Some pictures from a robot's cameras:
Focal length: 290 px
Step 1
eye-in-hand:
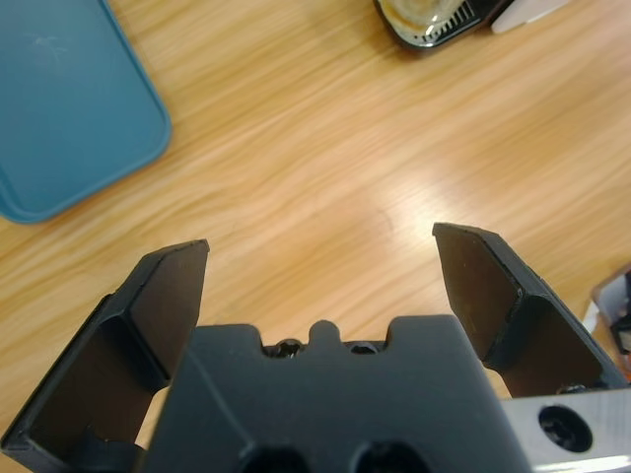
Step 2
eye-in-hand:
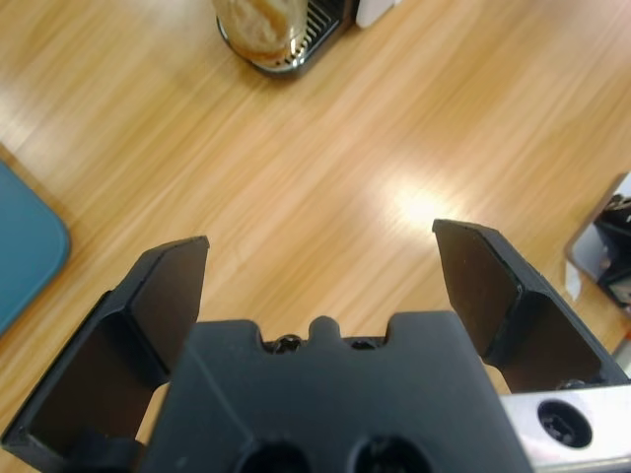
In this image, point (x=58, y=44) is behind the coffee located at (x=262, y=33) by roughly 4.3 cm.
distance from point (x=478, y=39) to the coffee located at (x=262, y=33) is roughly 20.6 cm
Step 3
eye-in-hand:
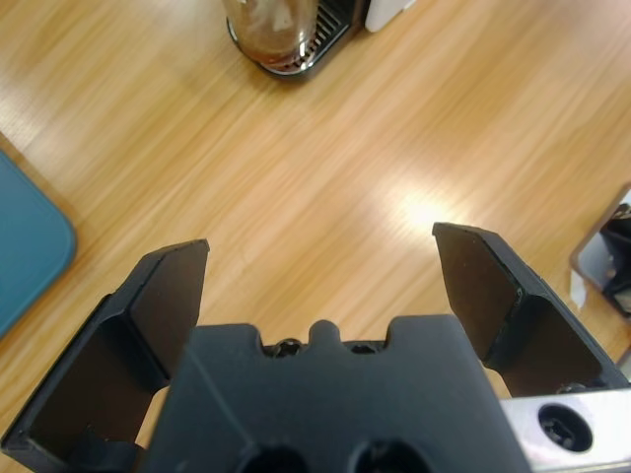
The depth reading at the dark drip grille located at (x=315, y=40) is 23.6 cm.
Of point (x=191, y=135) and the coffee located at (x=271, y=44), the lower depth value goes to the coffee located at (x=271, y=44).
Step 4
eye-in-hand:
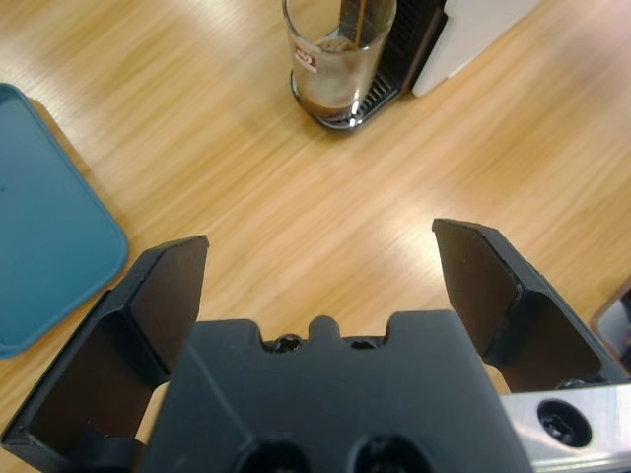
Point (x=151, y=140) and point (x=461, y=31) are 28.3 cm apart.
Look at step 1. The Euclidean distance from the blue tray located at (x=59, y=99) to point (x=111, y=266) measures 15.2 cm.
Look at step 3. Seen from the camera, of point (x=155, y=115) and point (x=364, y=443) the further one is point (x=155, y=115).
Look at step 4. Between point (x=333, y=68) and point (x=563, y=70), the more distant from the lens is point (x=563, y=70).
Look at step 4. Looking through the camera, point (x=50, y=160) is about 27.6 cm away.
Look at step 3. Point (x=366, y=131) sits 26.4 cm from the camera.
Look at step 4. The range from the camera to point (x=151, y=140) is 28.3 cm.
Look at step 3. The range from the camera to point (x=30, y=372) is 24.7 cm.
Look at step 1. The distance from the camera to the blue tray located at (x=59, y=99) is 24.8 cm.
